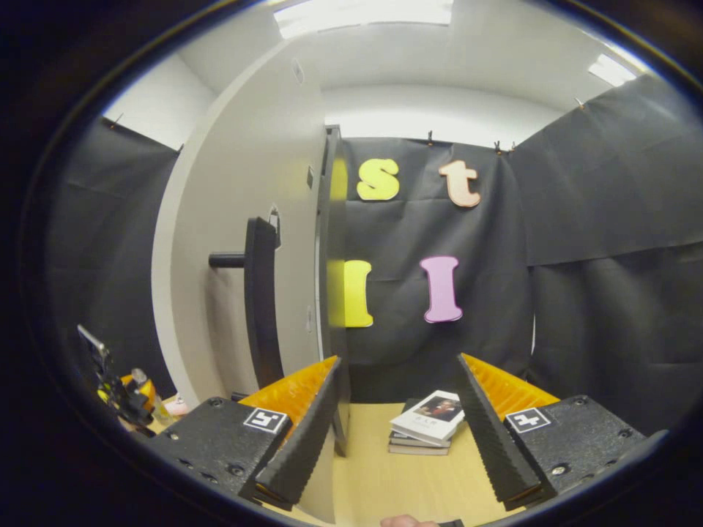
The spot at pixel <566, 332> closer than 1.4 m to the lens? Yes or no?
yes
The spot at pixel <353, 259> closer than 0.7 m to the lens? Yes or no?
no
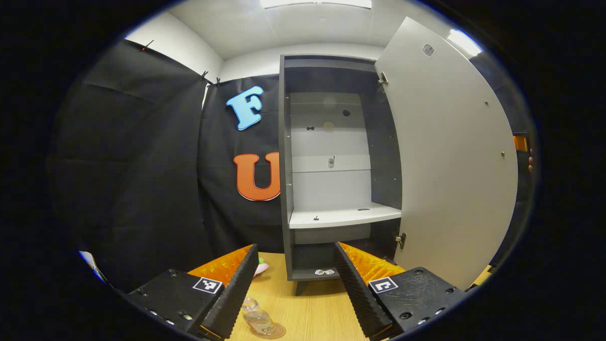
The spot at pixel <250, 98> closer than 0.4 m to the lens? Yes or no?
no
The spot at pixel <198, 280> closer than 0.025 m to the lens? Yes or no?
no
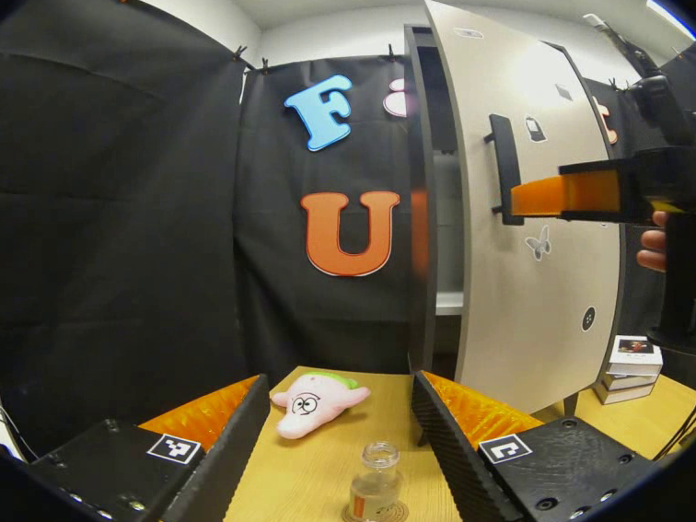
The spot at pixel <149, 302> closer than 0.9 m to the lens? Yes or no?
yes
The pink plush toy at pixel <318, 400> closer than 0.3 m to the lens? Yes or no?
no
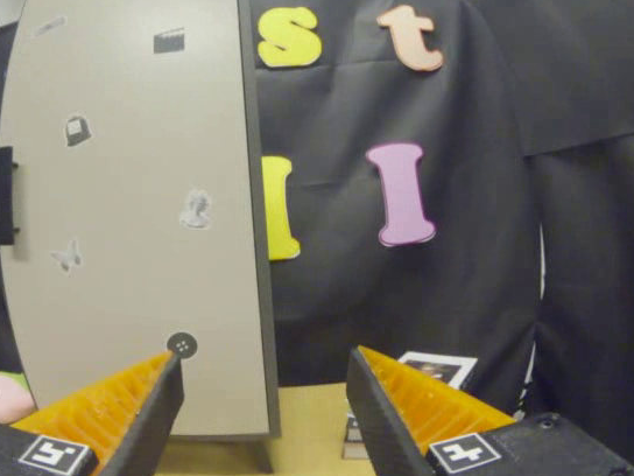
The spot at pixel <467, 42> closer than 1.7 m to the lens? Yes or no?
yes
The spot at pixel <340, 295> closer than 0.5 m to the lens? Yes or no?
no
